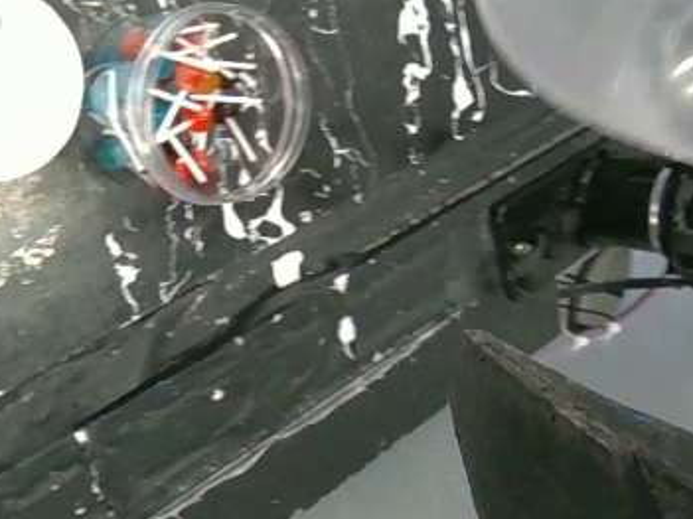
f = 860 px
<question>Where along the depth axis is the spot at pixel (662, 204), counting from the camera? Answer in millimeters. Number only.</question>
<answer>560</answer>
<question>I want the one farther from the camera, the spot at pixel (567, 231) or the spot at pixel (516, 500).</question>
<answer>spot at pixel (567, 231)</answer>
<question>Check whether the spot at pixel (382, 425) lies at a greater depth than the spot at pixel (190, 174).</question>
<answer>Yep.</answer>
